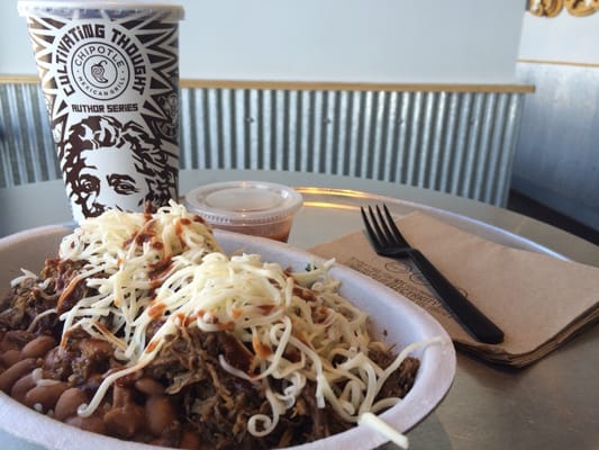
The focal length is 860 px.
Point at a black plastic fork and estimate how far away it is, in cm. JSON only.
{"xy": [436, 279], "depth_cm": 47.2}
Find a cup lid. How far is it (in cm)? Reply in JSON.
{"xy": [244, 203], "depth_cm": 51.8}
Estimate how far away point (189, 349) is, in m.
0.352
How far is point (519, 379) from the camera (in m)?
0.410
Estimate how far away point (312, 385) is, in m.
0.352
